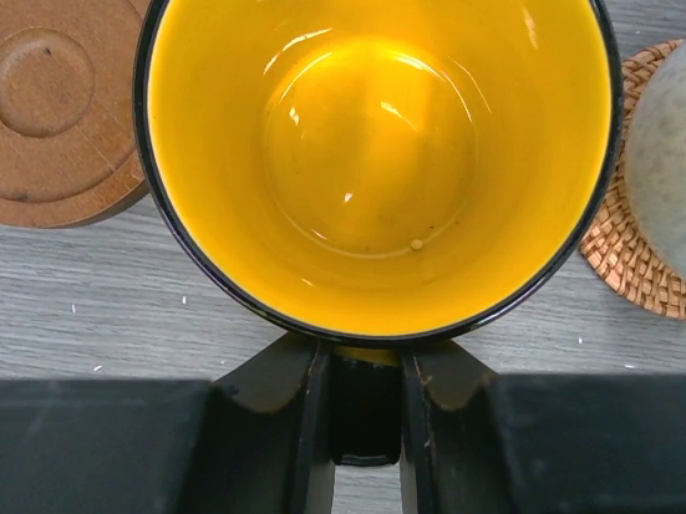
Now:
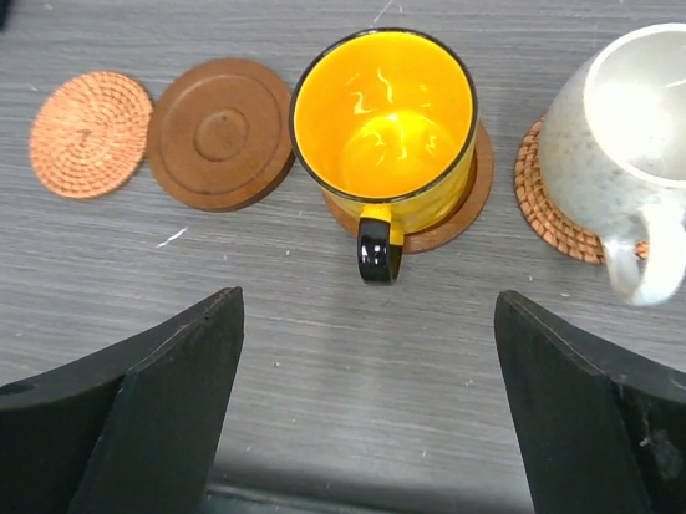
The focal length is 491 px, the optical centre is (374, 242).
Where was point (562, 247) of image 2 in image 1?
[633, 295]
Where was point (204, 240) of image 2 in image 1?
[33, 278]
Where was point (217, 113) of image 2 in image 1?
[31, 42]
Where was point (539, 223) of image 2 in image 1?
[601, 256]
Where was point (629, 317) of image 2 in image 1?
out of view
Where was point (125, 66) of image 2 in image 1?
out of view
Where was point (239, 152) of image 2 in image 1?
[81, 120]
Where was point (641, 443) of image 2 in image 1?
on the gripper
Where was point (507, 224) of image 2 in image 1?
hidden
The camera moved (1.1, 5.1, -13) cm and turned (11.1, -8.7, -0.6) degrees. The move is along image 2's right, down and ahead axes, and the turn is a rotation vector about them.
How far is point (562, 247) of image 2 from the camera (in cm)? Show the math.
In image 1: (633, 295)
Lens distortion: small
Corrected for the turn = (633, 295) rotated by (-11.1, 8.7, 0.6) degrees = (751, 409)
Parallax in x = 751 - 562 = 189 px
Pixels from centre = 751 - 374 = 377 px
Depth = (focal length × move right - pixels from centre × move ahead) / parallax = (491 × 1.1 - 377 × (-13)) / 189 = (540.1 - (-4901)) / 189 = 5441.1 / 189 = 28.8 cm
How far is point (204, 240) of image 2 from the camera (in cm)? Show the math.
In image 1: (33, 278)
Lens distortion: small
Corrected for the turn = (33, 278) rotated by (-11.1, 8.7, 0.6) degrees = (125, 366)
Parallax in y = 366 - 240 = 126 px
Pixels from centre = 366 - 242 = 124 px
Depth = (focal length × move down - pixels from centre × move ahead) / parallax = (491 × 5.1 - 124 × (-13)) / 126 = (2504.1 - (-1612)) / 126 = 4116.1 / 126 = 32.7 cm
